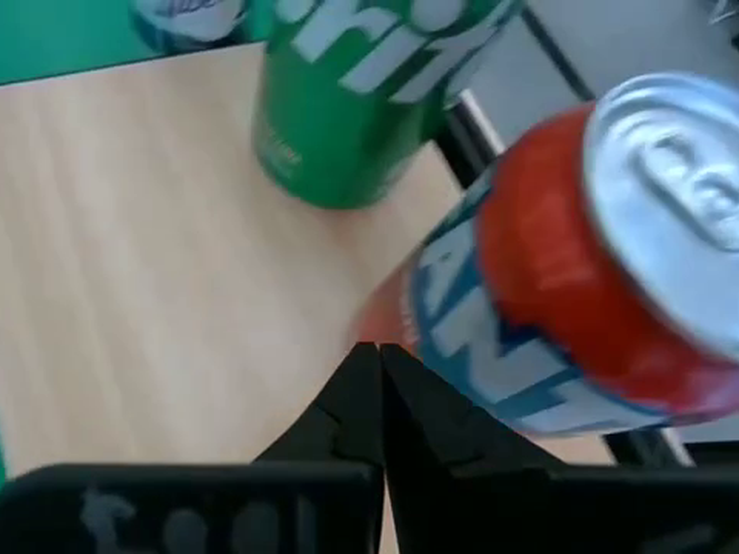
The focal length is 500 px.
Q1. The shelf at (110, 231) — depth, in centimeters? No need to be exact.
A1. 17 centimeters.

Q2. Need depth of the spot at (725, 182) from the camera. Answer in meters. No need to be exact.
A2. 0.09 meters.

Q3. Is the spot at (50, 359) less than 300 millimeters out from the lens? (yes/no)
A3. Yes.

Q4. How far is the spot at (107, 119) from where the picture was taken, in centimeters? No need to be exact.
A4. 19 centimeters.

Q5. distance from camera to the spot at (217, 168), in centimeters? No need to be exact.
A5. 19 centimeters.

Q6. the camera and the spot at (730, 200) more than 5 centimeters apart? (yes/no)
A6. Yes.

